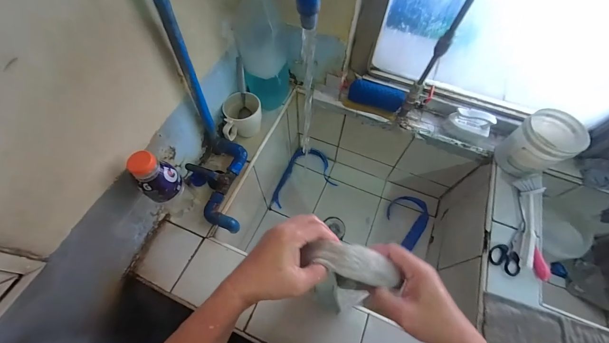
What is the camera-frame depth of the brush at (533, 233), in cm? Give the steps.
Opposite edges: (533, 174), (541, 280)
Real size across the view ≈ 23.3 cm
Size in pixels = √((541 − 533)² + (280 − 174)²) = 106 px
Focal length ≈ 270 px
Depth = focal length × real size / size in pixels = 270 × 23.3 / 106 = 59.3 cm
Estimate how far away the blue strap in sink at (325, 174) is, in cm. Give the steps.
Opposite edges: (270, 201), (330, 177)
Real size across the view ≈ 23.4 cm
Size in pixels = √((330 − 270)² + (201 − 177)²) = 65 px
Depth = focal length × real size / size in pixels = 270 × 23.4 / 65 = 97.2 cm
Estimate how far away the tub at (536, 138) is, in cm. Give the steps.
Opposite edges: (495, 161), (582, 123)
Real size across the view ≈ 21.8 cm
Size in pixels = √((582 − 495)² + (161 − 123)²) = 95 px
Depth = focal length × real size / size in pixels = 270 × 21.8 / 95 = 62.0 cm
